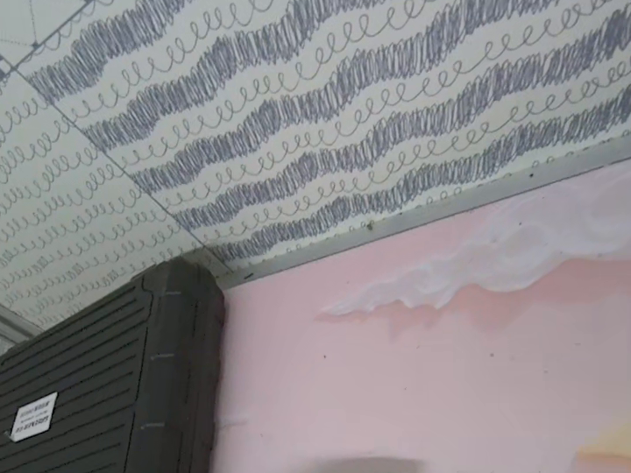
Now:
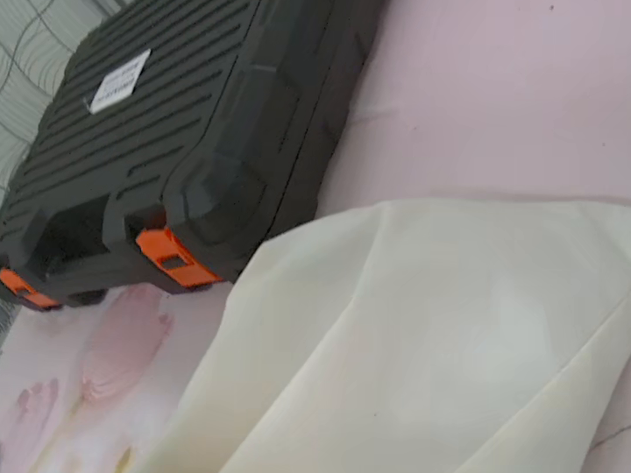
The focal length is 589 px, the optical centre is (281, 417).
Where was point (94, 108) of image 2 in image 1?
[15, 436]
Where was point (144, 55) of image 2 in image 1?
[51, 396]
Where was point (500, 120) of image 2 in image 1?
[311, 433]
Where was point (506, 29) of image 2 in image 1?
[302, 368]
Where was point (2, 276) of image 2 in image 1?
out of view
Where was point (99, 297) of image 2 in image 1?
out of view
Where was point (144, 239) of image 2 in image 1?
out of view
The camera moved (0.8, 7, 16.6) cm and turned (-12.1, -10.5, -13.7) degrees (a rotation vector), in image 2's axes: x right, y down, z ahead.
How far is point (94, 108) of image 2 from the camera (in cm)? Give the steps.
Match in image 1: (15, 436)
Lens distortion: small, but non-square pixels can throw off triangulation
Depth by eye ≈ 49.4 cm
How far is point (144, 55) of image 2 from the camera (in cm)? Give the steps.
Match in image 1: (51, 396)
Lens distortion: small, but non-square pixels can throw off triangulation
Depth by eye ≈ 46.2 cm
